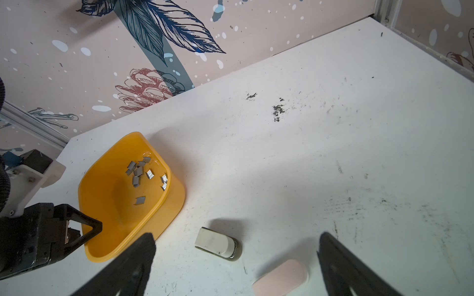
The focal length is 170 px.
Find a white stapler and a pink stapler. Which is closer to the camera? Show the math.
White stapler: at (218, 243), depth: about 21.4 cm
Pink stapler: at (281, 277), depth: about 17.6 cm
Depths: 17.6 < 21.4
Closer: pink stapler
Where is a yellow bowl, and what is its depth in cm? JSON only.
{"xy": [174, 200], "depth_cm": 27.8}
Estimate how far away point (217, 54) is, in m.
0.512
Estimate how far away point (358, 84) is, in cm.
32.1
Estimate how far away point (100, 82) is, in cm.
55.4
